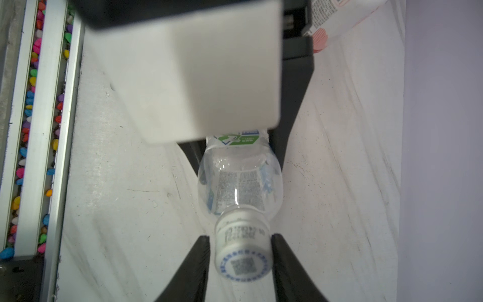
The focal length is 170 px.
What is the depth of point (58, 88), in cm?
23.3
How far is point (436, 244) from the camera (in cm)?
40.4
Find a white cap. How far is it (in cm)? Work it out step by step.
Pixel: (244, 256)
Edges: (215, 244), (271, 244)
Size in pixels = 271 - 215 = 56 px
True size: about 2.8 cm
Distance = focal length * true size / size in pixels = 170 * 2.8 / 56 = 8.5 cm
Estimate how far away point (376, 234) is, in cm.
42.1
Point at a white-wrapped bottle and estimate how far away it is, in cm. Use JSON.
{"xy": [240, 186], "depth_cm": 10.9}
